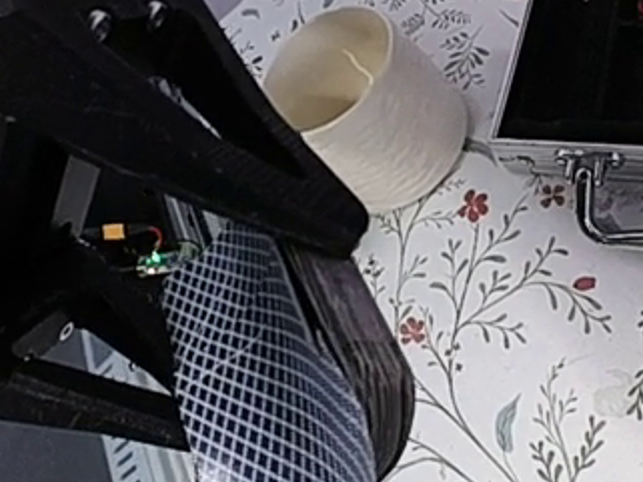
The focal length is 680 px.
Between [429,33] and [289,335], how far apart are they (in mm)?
370

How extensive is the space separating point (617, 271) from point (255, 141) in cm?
23.2

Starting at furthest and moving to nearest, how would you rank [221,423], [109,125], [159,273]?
1. [159,273]
2. [221,423]
3. [109,125]

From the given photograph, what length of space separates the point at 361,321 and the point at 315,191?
0.089 ft

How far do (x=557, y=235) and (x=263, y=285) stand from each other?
0.793 feet

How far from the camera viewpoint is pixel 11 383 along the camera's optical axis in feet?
0.469

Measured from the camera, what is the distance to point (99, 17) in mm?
118

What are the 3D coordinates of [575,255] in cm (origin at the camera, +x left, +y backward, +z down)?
(-12.7, -32.5, 0.8)

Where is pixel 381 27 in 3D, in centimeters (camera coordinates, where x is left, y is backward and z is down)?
(-3.2, -35.9, -11.7)

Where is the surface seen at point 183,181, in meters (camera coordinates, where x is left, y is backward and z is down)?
(0.024, -0.115, -0.010)

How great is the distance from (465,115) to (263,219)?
0.969 ft

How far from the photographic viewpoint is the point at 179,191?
4.58 inches

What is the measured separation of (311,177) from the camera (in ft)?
0.435

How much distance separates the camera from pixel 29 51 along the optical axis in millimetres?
103

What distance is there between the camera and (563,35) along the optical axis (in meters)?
0.355

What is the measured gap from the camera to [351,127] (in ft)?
1.117

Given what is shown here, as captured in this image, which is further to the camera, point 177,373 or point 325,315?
point 177,373

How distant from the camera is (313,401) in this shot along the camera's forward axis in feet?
0.382

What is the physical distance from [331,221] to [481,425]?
0.227 m

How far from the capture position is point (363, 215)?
0.435 feet

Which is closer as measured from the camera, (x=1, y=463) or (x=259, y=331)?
(x=259, y=331)

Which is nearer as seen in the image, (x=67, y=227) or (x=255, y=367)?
(x=255, y=367)

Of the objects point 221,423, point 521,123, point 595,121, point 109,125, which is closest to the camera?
point 109,125
